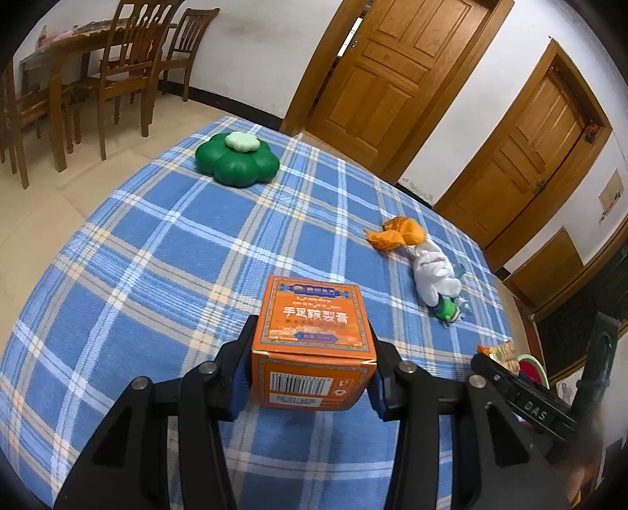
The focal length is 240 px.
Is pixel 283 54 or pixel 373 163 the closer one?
pixel 283 54

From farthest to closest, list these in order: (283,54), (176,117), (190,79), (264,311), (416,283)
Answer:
(190,79) → (176,117) → (283,54) → (416,283) → (264,311)

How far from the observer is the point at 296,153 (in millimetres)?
337

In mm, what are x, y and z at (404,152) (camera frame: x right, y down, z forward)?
(674, -783, 1541)

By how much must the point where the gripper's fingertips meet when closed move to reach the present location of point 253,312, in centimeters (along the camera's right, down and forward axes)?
(-4.0, 0.2, 3.0)

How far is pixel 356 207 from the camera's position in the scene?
0.990 ft

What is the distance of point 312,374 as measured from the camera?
0.268ft

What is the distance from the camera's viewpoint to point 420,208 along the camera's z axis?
1.307 feet

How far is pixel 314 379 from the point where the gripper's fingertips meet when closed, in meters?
0.048

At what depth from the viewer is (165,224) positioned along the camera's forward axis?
171 mm

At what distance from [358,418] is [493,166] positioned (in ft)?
7.190

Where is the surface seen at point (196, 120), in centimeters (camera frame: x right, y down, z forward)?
(-86.4, -104.2, 143.5)

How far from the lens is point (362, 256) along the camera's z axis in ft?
0.802

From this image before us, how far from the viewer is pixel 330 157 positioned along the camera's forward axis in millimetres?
375

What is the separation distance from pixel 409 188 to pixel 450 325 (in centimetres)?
169.7

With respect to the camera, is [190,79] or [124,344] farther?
[190,79]

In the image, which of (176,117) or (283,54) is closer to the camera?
(283,54)

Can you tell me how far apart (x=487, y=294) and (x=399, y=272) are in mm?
217

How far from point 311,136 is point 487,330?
2.043 m

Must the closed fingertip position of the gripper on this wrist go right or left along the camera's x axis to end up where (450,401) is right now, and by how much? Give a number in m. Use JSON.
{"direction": "right", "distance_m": 0.048}

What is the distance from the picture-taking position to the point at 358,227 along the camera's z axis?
0.273 meters

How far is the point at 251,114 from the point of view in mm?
1665

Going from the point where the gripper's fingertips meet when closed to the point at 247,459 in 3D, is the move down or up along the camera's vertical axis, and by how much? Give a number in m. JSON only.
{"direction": "down", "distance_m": 0.077}

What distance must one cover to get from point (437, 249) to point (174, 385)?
0.881 feet

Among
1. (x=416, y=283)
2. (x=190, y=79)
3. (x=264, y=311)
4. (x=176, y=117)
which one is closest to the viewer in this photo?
(x=264, y=311)

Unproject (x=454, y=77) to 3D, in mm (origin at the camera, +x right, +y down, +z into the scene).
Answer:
(939, -1200, 1033)

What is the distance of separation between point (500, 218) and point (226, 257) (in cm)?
247.1
